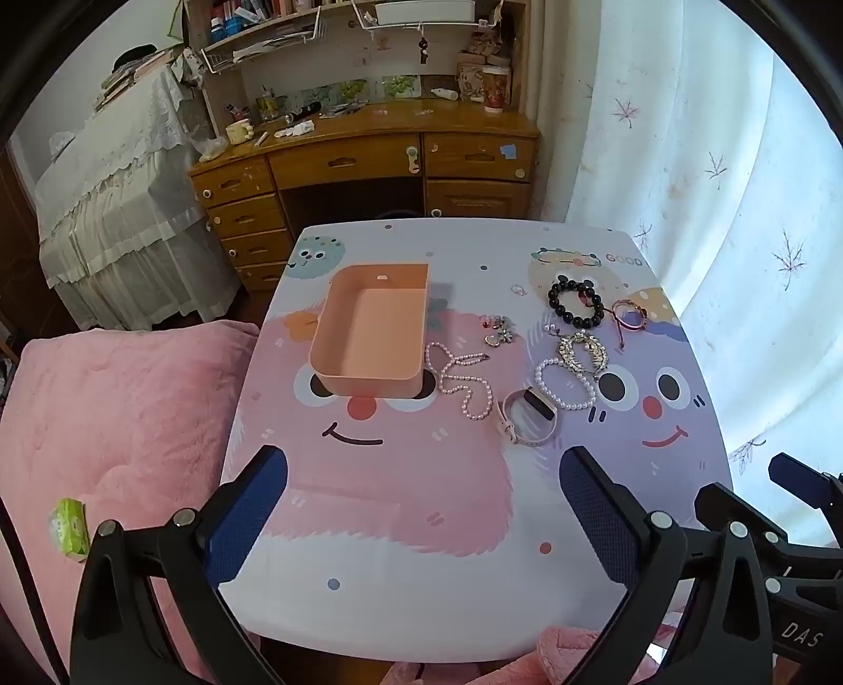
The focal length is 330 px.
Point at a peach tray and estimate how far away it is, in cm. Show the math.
Position in the image: (367, 350)
Edge pixels: (317, 326), (425, 331)
Span in the image = √((425 − 317)² + (331 − 326)²) = 108 px
Real span ≈ 13.5 cm
Depth = focal length × real span / span in the image = 330 × 13.5 / 108 = 41.2 cm
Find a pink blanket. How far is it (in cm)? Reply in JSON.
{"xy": [153, 429], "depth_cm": 48.2}
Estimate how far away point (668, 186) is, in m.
0.355
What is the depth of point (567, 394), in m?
0.356
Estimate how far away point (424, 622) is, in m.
0.231
